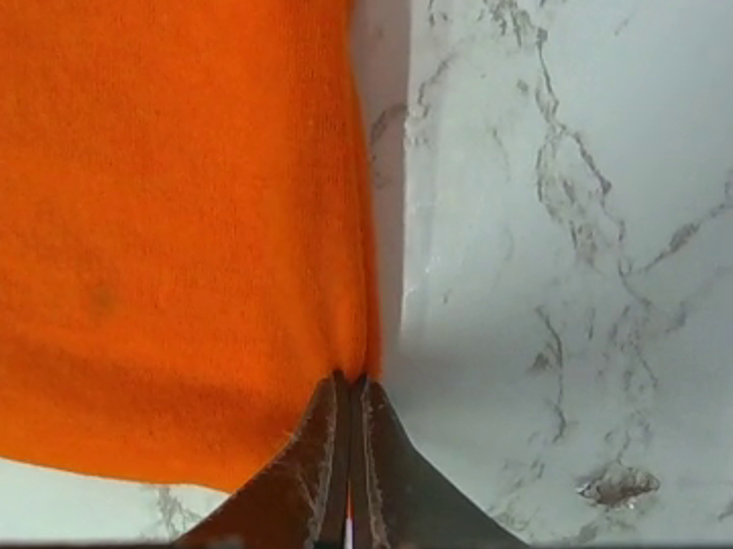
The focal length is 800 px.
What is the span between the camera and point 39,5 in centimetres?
15.0

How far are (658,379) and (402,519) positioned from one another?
66mm

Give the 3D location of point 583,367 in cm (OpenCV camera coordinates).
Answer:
(3.7, 1.6, 13.6)

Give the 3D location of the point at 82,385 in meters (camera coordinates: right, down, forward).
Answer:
(-0.061, 0.024, 0.170)

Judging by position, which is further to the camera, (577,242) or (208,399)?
(208,399)

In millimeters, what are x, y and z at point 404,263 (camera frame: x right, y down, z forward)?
(7, -2, 144)

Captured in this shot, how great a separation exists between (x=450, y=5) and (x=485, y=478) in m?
0.084

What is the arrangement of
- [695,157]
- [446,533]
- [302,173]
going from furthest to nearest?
[302,173] → [695,157] → [446,533]

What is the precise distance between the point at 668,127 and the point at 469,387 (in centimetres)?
5.6

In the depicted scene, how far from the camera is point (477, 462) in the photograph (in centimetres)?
14.8

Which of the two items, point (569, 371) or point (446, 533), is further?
point (569, 371)

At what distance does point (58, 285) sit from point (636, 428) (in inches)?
4.61

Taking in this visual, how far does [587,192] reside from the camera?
0.130 metres

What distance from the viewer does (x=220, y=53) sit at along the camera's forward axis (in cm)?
14.3

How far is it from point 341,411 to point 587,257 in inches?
1.89

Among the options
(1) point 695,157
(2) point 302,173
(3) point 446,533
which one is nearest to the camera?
(3) point 446,533

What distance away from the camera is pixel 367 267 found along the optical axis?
0.477 ft

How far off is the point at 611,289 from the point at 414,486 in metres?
0.056

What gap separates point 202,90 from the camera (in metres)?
0.146

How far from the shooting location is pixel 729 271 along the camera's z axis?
0.409 feet

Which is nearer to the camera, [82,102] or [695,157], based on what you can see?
[695,157]

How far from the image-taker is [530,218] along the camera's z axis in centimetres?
13.4

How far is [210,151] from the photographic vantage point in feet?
0.489
